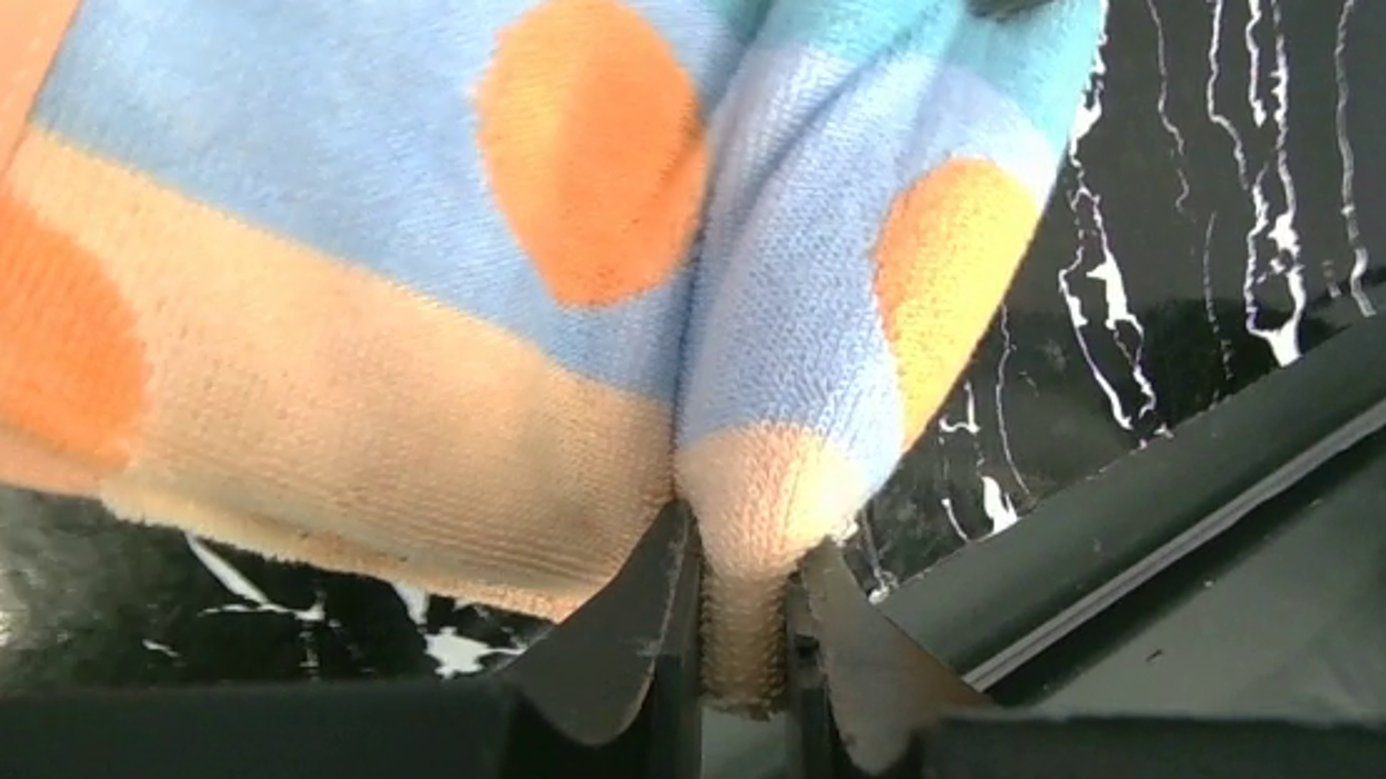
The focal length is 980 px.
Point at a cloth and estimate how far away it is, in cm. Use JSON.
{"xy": [498, 178], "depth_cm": 14.7}
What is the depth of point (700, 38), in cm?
16.2
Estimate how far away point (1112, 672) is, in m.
0.233
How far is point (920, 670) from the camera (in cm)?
8.8
